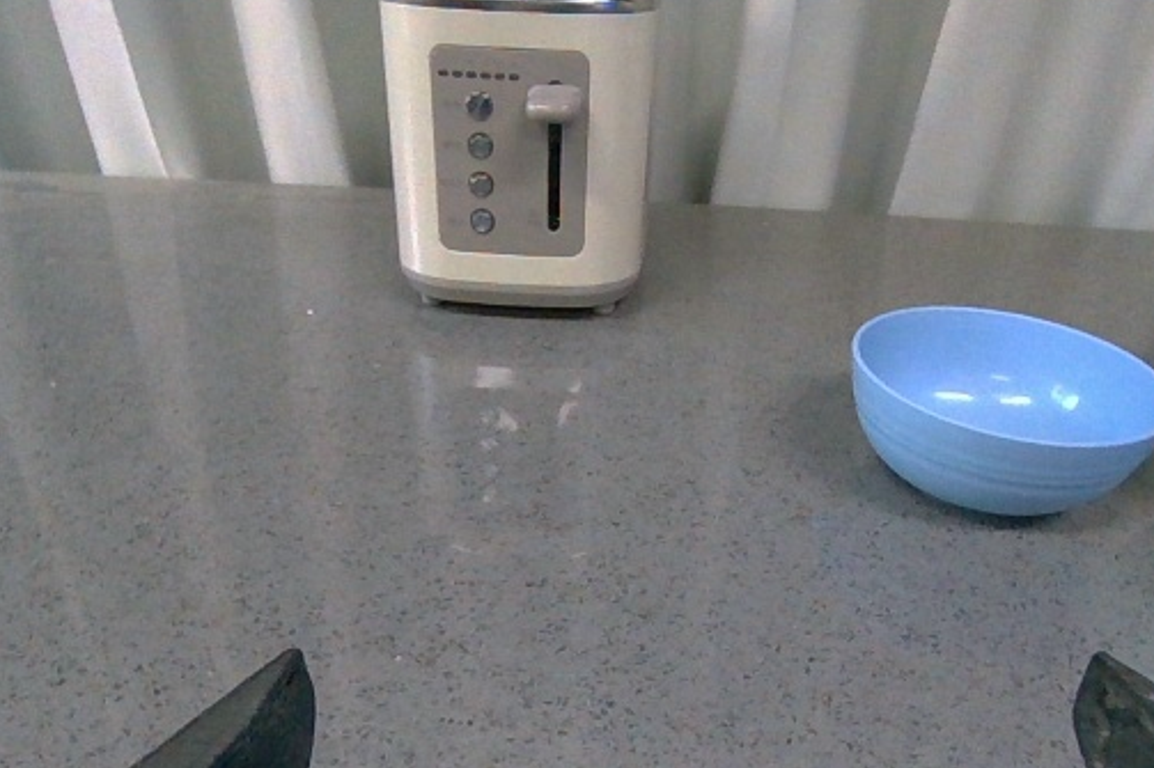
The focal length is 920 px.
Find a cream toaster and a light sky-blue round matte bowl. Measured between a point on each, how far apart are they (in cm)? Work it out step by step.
Cream toaster: at (517, 60), depth: about 46.8 cm
Light sky-blue round matte bowl: at (1006, 411), depth: about 44.1 cm
Offset in the image plane: about 30.1 cm
Depth offset = 46.8 - 44.1 = 2.7 cm
Distance = sqrt(offset in the image plane^2 + depth offset^2) = sqrt(30.1^2 + 2.7^2) = 30.2 cm
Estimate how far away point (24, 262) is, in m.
0.624
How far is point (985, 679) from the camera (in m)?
0.309
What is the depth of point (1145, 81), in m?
0.736
